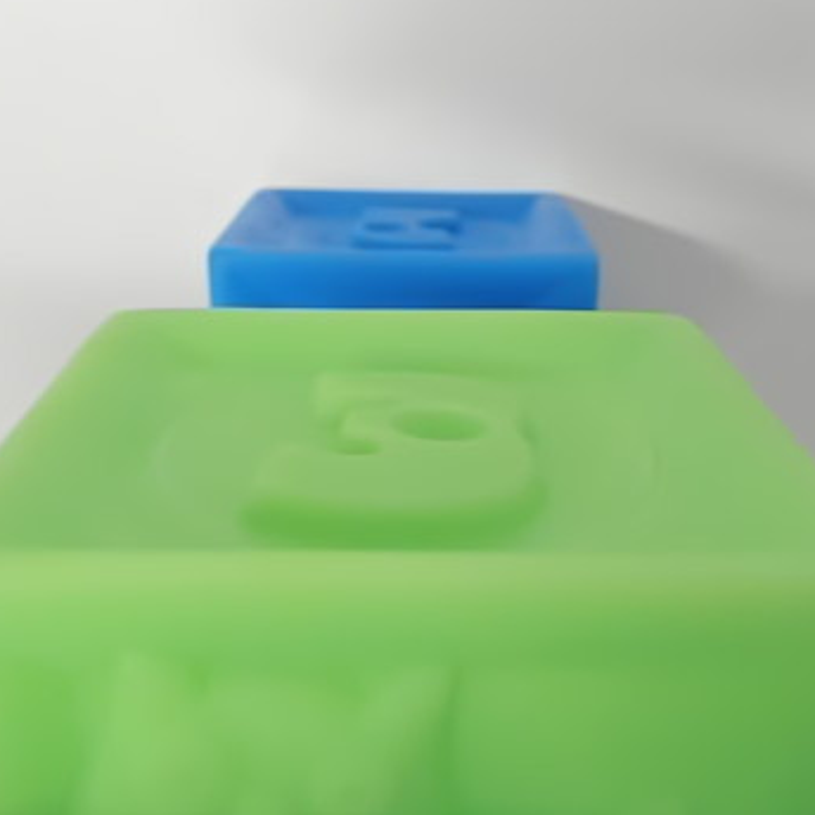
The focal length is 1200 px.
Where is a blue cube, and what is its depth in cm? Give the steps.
Position in the image: (299, 245)
Opposite edges: (212, 248), (595, 248)
Span in pixels = 595 − 212 = 383 px
Physical span ≈ 5.2 cm
Distance from the camera = focal length × physical span ÷ span in pixels = 1200 × 5.2 ÷ 383 = 16.3 cm
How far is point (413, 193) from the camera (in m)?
0.208
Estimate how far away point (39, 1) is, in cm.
19.9
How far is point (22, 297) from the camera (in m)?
0.214
